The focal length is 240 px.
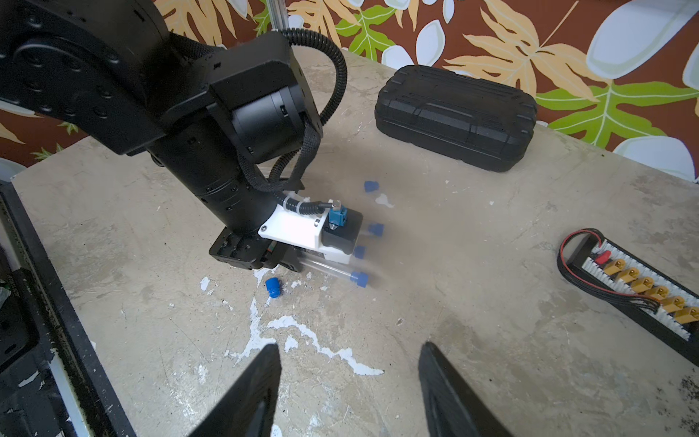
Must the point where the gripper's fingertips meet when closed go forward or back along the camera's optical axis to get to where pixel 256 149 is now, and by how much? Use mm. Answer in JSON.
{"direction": "forward", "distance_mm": 83}

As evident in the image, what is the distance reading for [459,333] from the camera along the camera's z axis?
28.1cm

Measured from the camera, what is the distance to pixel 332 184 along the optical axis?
0.41 meters

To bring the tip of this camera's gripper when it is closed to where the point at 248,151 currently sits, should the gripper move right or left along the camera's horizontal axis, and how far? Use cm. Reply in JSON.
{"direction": "left", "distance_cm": 7.3}

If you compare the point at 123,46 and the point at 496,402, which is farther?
the point at 496,402

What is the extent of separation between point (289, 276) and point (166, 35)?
25.1cm

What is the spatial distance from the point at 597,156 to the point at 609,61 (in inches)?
5.35

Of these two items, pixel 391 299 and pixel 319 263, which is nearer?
pixel 391 299

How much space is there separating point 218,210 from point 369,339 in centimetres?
20.6

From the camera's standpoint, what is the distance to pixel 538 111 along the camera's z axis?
0.47 meters

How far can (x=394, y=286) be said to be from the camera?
31.3cm

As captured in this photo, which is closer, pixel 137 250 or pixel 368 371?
pixel 368 371

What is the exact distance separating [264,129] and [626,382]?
41.4cm

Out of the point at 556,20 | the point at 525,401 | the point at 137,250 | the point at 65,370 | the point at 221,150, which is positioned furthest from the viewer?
the point at 556,20

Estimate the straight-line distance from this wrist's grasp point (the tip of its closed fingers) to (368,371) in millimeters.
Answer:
201

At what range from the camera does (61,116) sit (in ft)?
0.45

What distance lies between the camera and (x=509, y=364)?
0.863 ft

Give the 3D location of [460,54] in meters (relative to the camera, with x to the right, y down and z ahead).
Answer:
(0.230, -0.312, 0.501)

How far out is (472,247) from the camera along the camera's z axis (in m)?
0.34

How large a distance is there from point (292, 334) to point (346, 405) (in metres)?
0.09

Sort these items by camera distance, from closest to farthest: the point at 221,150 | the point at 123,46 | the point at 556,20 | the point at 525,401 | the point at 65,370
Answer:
the point at 123,46 → the point at 221,150 → the point at 525,401 → the point at 65,370 → the point at 556,20

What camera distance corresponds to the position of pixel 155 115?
0.15 meters

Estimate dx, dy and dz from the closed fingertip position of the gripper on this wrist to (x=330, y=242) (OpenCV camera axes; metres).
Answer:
(-0.016, -0.030, 0.130)

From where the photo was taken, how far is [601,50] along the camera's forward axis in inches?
14.67

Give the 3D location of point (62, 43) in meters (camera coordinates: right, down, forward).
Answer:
(-0.135, -0.077, 0.115)

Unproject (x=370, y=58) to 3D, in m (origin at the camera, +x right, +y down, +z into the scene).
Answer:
(0.058, -0.388, 0.638)

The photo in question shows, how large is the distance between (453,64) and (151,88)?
0.56 m
